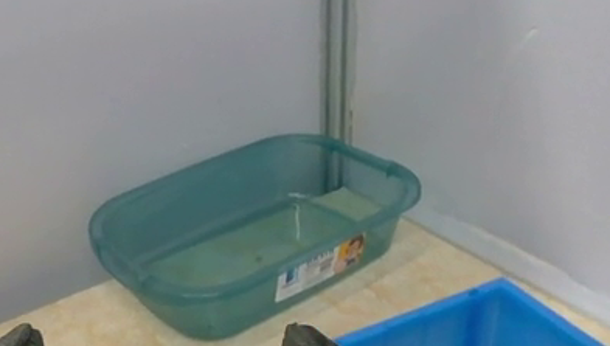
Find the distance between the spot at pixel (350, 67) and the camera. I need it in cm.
Approximately 95.1 cm.

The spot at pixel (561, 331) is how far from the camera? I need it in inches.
Its depth is about 21.2 in.

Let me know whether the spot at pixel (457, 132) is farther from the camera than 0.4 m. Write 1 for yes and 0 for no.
1

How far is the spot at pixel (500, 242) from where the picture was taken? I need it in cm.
Approximately 84.0 cm.

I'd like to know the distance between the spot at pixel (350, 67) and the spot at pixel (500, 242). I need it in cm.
Close to 30.3 cm.

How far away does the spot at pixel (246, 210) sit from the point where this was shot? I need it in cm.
I'd estimate 90.5 cm.

